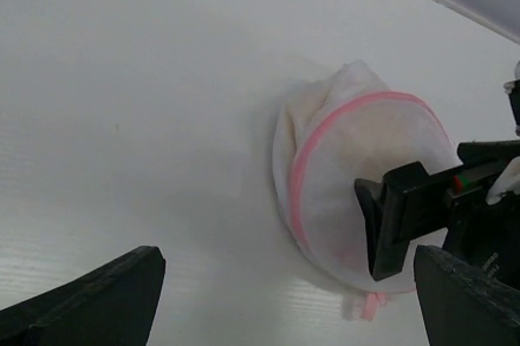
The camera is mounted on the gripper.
Operator: I need to line up with the bag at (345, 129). How far sideways?
Robot: Close to 3.5 centimetres right.
Operator: How much more forward travel do the fingers need to be level with the bag?
Robot: 17.3 centimetres forward.
